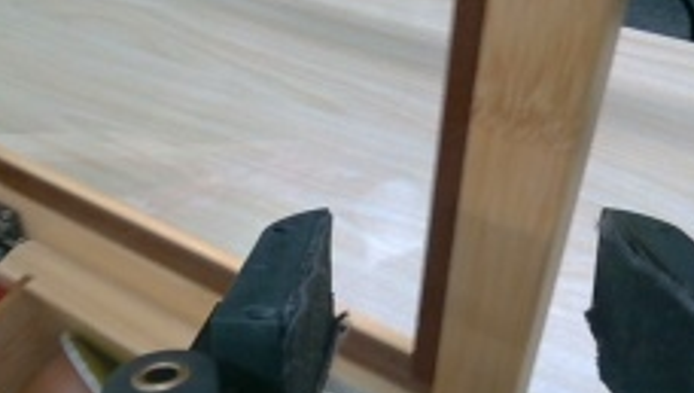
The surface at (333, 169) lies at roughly 31.7 centimeters from the camera.
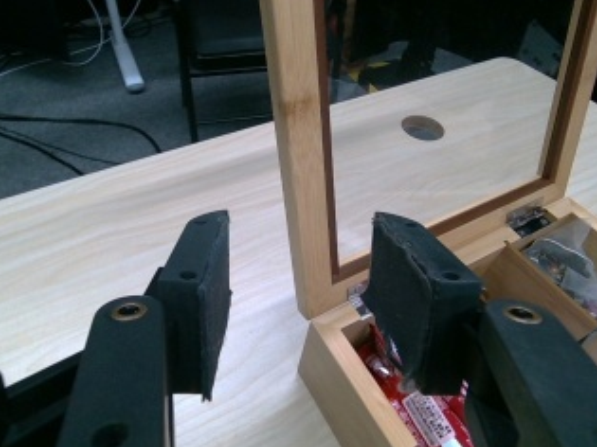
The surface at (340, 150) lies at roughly 20.1 centimeters from the camera.
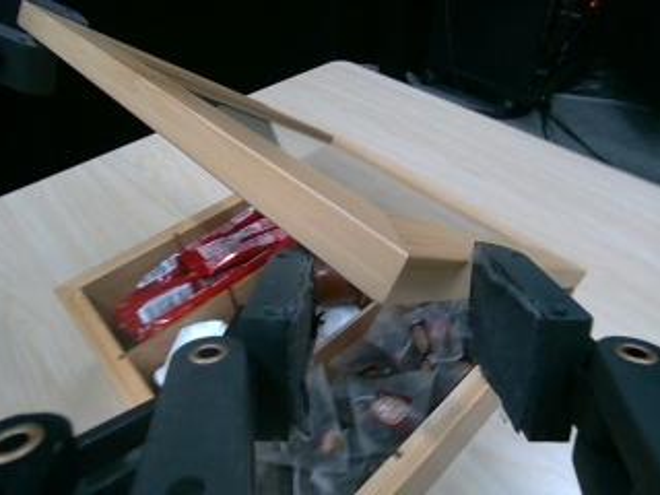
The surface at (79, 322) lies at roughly 27.0 centimeters from the camera.
